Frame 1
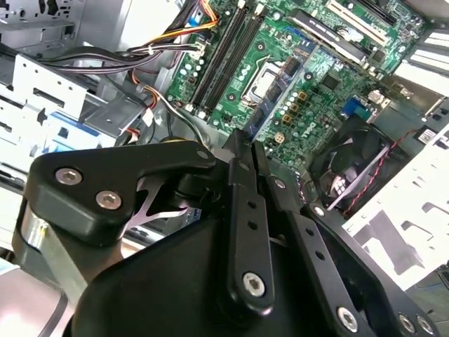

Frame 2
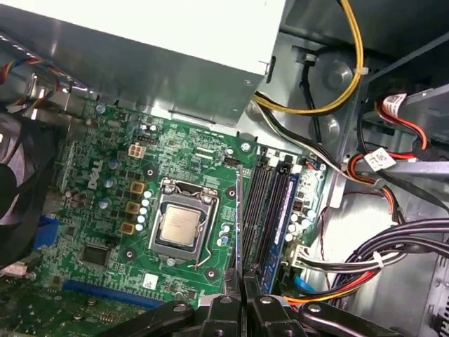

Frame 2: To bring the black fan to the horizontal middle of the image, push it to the right.
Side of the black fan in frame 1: right.
